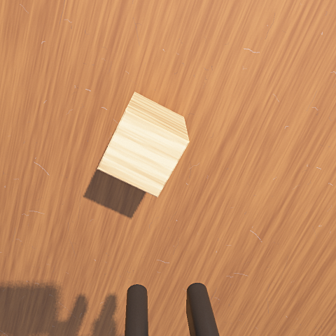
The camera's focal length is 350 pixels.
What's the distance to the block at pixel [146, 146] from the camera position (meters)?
0.250
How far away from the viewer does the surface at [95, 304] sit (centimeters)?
40.5
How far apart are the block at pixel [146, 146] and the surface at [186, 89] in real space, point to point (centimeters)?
9.1
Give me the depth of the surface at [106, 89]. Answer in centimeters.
31.4
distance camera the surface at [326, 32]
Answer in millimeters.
299
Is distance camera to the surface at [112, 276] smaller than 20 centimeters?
Nope
